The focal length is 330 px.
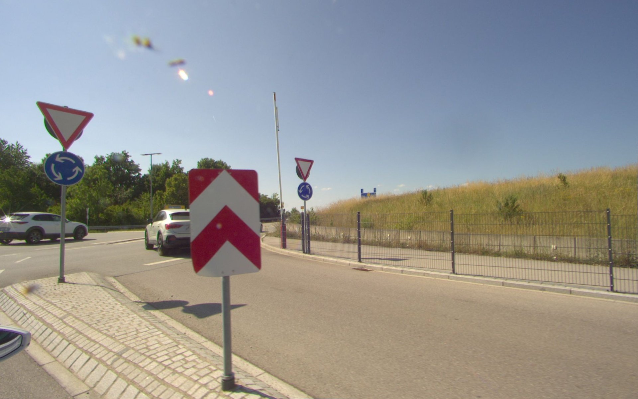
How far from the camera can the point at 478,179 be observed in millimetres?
23053

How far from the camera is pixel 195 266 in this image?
28.4 feet

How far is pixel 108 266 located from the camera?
8.63 meters

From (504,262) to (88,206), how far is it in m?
49.8

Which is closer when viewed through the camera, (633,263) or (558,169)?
(633,263)

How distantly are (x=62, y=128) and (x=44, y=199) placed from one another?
54.5 m

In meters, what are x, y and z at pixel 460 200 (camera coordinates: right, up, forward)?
(7.74, 0.24, 17.94)

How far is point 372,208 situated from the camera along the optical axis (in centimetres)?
2241

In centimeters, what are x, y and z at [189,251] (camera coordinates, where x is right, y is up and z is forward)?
(-477, -164, 1197)

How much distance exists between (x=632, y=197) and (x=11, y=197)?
64.7 m

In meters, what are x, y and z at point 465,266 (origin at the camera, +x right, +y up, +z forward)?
(3.87, -1.55, 8.68)

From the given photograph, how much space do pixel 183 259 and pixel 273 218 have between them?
8362 millimetres

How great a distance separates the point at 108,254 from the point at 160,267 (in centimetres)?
415

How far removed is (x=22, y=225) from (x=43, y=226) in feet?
3.41

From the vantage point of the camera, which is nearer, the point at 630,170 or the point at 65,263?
the point at 65,263

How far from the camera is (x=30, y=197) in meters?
46.0

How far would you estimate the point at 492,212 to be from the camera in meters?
16.4

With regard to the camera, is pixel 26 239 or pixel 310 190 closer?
pixel 310 190

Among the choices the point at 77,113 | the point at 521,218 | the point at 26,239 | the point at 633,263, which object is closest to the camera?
the point at 77,113

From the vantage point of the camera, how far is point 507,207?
578 inches

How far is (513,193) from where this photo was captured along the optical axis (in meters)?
17.8

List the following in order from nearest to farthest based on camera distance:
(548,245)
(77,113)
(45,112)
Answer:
(45,112), (77,113), (548,245)

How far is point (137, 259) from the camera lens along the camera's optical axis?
9984mm
